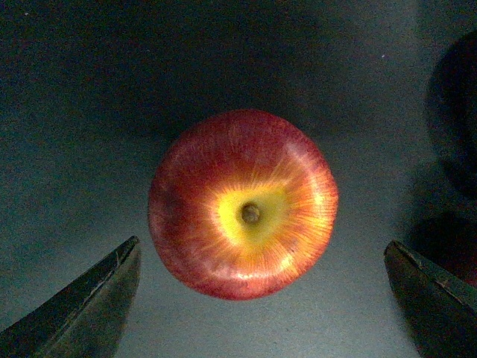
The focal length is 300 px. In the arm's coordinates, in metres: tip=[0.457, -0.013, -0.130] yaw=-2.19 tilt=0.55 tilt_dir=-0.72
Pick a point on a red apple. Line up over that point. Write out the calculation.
Red apple: pixel (244, 205)
Where the gripper would land: (262, 249)
Gap right in the picture ~ -0.007 m
Gap up in the picture ~ 0.015 m
Picture right, in the arm's axes = (cos(yaw), sin(yaw)) = (cos(-2.19), sin(-2.19)) = (-0.580, -0.814)
Picture up, in the arm's axes = (-sin(yaw), cos(yaw)) = (0.814, -0.580)
Move = gap right * picture right + gap up * picture up = -0.007 * (-0.580, -0.814) + 0.015 * (0.814, -0.580) = (0.016, -0.003) m
Target = tip + move = (0.457, -0.013) + (0.016, -0.003) = (0.473, -0.016) m
Length of the move = sqrt(0.016**2 + (-0.003)**2) = 0.016 m
Lined up before moving (within 0.02 m)? 0.016 < 0.02, so yes
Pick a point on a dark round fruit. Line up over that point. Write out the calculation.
Dark round fruit: pixel (456, 112)
Where the gripper would land: (262, 249)
Gap right in the picture ~ 0.114 m
Gap up in the picture ~ 0.064 m
Picture right, in the arm's axes = (cos(yaw), sin(yaw)) = (cos(-2.19), sin(-2.19)) = (-0.580, -0.814)
Picture up, in the arm's axes = (-sin(yaw), cos(yaw)) = (0.814, -0.580)
Move = gap right * picture right + gap up * picture up = 0.114 * (-0.580, -0.814) + 0.064 * (0.814, -0.580) = (-0.014, -0.130) m
Target = tip + move = (0.457, -0.013) + (-0.014, -0.130) = (0.443, -0.143) m
Length of the move = sqrt((-0.014)**2 + (-0.130)**2) = 0.131 m
Lined up before moving (within 0.02 m)? 0.131 >= 0.02, so no
